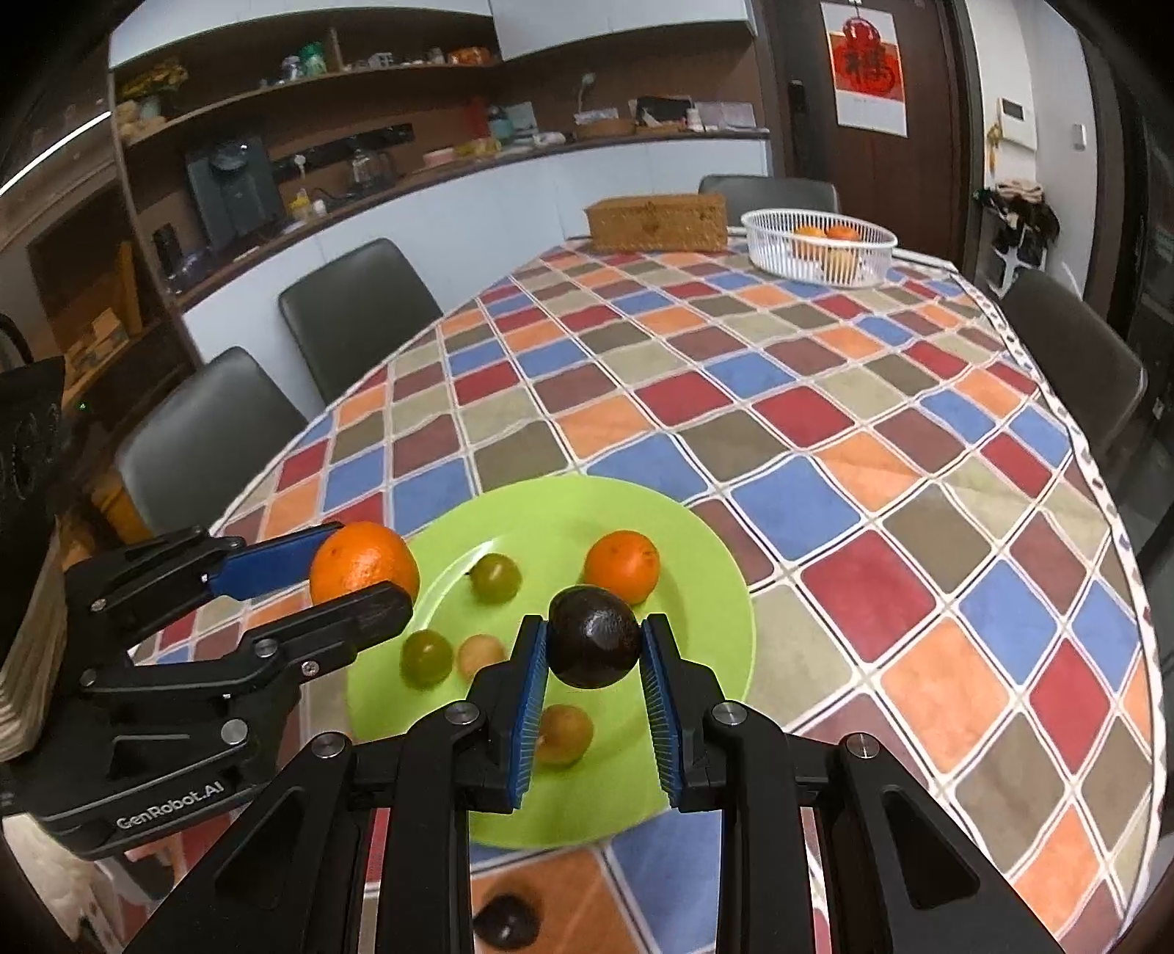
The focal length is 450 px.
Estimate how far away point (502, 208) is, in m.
1.348
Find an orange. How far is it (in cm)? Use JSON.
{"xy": [365, 555], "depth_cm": 13.3}
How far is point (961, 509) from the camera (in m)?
0.242
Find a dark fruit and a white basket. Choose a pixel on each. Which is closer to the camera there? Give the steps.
Dark fruit: pixel (593, 634), depth ≈ 11.3 cm
White basket: pixel (837, 263), depth ≈ 51.6 cm
Comparison: 11.3 < 51.6
Closer: dark fruit
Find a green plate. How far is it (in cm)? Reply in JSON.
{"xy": [548, 521], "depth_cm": 28.3}
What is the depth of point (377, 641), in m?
0.121
